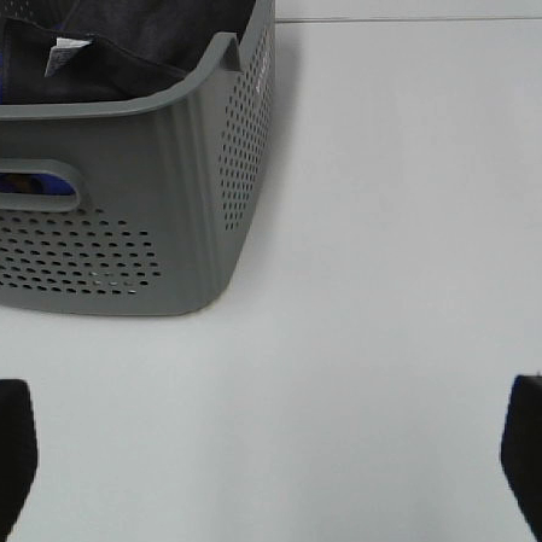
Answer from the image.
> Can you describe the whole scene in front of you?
A grey plastic laundry-style basket with small holes in its sides stands at the upper left, and dark cloth with a small white label is inside it. The rest of the view is mostly an empty, smooth white surface. Two black gripper fingers poke in at the lower left and lower right.
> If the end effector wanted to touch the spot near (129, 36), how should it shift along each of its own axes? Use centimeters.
left: 11 centimeters, then up: 7 centimeters, then forward: 42 centimeters
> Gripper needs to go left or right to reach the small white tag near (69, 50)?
left
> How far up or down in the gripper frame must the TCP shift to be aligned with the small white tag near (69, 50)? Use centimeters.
up: 6 centimeters
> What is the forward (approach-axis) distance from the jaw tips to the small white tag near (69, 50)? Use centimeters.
about 35 centimeters
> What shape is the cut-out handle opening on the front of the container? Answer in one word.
Oval
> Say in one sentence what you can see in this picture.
A grey perforated plastic basket holding dark fabric sits on a plain white surface, with the dark tips of a gripper showing at the lower edges.
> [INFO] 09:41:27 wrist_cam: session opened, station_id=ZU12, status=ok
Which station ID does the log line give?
Station ID ZU12
